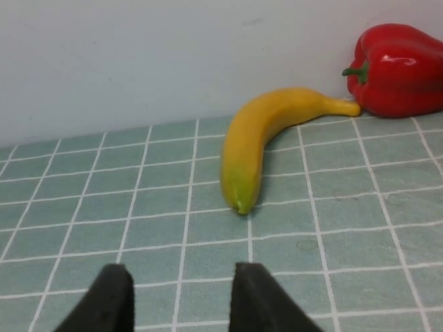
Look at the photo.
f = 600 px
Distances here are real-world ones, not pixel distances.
The spot at 209,116 and the spot at 371,203 sit about 20.7 centimetres from each other.
The distance from the camera to the spot at 426,66 comes out to 50.0 centimetres.
The spot at 189,209 lies at roughly 46.1 centimetres from the camera.
